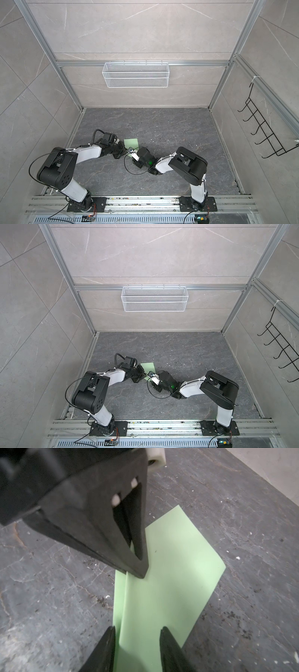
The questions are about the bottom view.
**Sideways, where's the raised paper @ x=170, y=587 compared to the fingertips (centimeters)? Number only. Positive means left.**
-4

